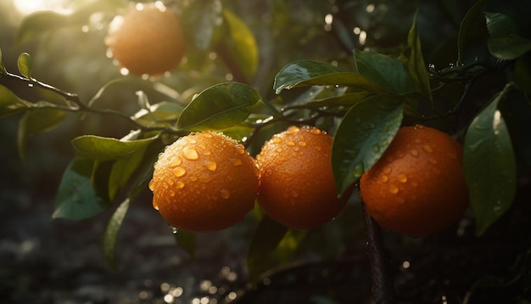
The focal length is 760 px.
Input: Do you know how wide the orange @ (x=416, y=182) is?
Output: 0.073 meters
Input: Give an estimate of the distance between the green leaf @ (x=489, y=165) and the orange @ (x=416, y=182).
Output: 0.051 meters
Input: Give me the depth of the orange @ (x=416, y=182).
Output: 0.495 meters
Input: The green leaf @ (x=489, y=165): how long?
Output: 0.086 meters
